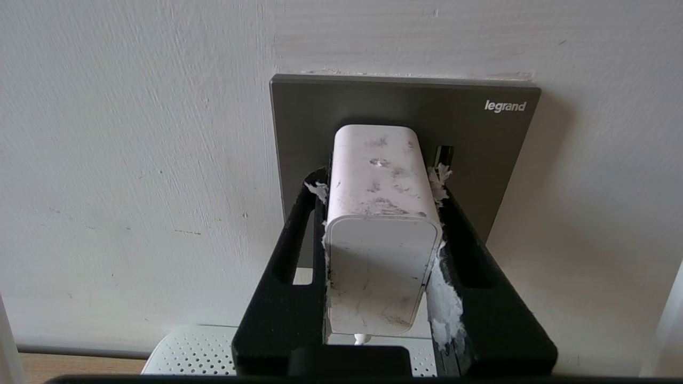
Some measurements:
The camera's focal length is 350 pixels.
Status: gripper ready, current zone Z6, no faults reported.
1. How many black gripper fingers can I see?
Two
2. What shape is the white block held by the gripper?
A box with rounded corners
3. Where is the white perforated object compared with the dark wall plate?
The white perforated object is below the dark wall plate.
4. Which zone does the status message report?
Z6
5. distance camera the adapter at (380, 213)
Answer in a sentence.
The range from the camera to the adapter at (380, 213) is 3.4 in.
